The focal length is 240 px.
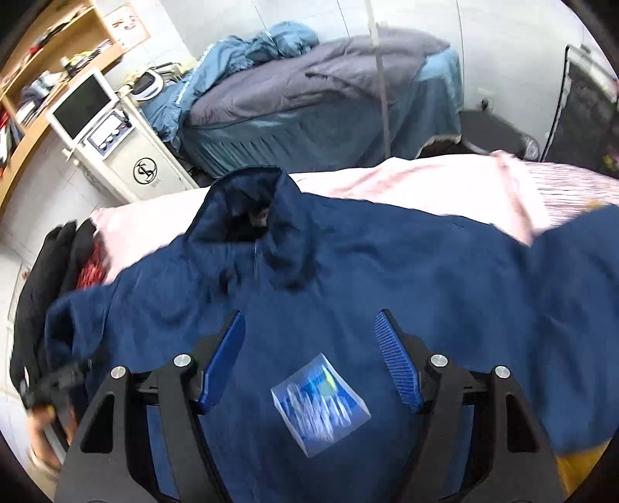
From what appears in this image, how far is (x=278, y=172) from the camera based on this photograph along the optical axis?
0.896 feet

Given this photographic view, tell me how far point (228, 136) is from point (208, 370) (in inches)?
48.18

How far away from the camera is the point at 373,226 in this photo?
0.232m

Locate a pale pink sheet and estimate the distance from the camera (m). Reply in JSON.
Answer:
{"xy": [406, 185], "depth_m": 0.300}

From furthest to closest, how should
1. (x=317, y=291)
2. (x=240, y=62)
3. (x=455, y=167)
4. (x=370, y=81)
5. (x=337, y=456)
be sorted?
(x=240, y=62)
(x=370, y=81)
(x=455, y=167)
(x=317, y=291)
(x=337, y=456)

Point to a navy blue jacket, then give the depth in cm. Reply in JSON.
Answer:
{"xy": [348, 278], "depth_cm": 21.0}

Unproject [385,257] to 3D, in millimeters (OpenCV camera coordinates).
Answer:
(70, 4, 207)

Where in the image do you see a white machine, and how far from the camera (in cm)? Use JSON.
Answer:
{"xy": [127, 147], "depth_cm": 83.1}

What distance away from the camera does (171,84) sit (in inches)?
52.20

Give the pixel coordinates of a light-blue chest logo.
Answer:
[321,402]

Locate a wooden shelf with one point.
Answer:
(46, 58)

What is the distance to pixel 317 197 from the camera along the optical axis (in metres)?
0.278

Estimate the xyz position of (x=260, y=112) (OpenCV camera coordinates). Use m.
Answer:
(-0.181, -0.531, 0.776)

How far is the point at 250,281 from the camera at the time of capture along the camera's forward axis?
0.253 metres

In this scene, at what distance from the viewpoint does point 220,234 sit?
29.0 centimetres

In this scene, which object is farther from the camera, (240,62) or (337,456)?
(240,62)

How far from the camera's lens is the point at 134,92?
117.3 cm

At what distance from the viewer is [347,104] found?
1.857 ft

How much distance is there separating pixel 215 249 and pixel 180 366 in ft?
0.758

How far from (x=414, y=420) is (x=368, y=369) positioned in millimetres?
56

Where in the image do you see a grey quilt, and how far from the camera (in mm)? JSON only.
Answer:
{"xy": [309, 89], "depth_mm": 572}

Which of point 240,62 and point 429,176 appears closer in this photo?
point 429,176

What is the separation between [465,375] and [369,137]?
71.5 cm
